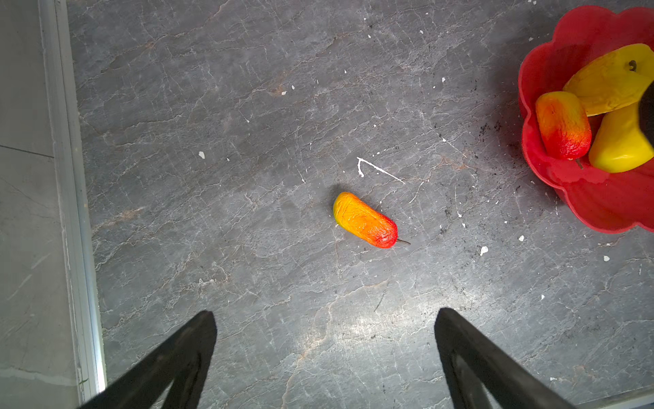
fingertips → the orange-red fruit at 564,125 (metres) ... 0.34
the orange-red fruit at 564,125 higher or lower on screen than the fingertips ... higher
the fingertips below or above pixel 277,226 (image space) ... below
